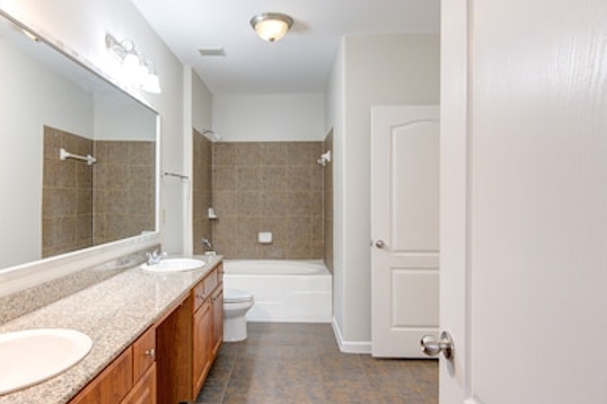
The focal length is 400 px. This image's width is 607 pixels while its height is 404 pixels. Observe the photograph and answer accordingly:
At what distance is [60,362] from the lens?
1.10 meters

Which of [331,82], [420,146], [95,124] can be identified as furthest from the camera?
[331,82]

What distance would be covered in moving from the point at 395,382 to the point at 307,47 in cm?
265

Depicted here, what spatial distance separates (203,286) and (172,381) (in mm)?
551

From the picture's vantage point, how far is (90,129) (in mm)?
2035

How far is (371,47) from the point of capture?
323 centimetres

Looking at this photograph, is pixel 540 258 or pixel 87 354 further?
pixel 87 354

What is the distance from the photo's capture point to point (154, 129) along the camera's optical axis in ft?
9.30

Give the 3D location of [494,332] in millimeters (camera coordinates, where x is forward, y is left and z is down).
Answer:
(779, -343, 238)

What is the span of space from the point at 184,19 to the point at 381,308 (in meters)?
2.56

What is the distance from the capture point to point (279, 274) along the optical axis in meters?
4.48

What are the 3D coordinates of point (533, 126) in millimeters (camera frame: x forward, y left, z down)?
(658, -351, -117)

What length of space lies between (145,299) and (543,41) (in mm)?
1691

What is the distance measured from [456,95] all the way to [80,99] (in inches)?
70.7

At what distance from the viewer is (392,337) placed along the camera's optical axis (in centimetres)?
318

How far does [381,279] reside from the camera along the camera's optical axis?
3174 mm

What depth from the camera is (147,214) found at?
8.92 feet

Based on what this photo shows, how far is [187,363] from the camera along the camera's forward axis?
221 cm

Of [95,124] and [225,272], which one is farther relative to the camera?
[225,272]

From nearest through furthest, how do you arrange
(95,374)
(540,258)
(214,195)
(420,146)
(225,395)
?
(540,258)
(95,374)
(225,395)
(420,146)
(214,195)

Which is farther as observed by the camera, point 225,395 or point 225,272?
point 225,272

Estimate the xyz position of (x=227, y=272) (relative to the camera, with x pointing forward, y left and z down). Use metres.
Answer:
(4.34, 0.85, 0.77)

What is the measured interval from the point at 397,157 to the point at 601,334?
2.66 m
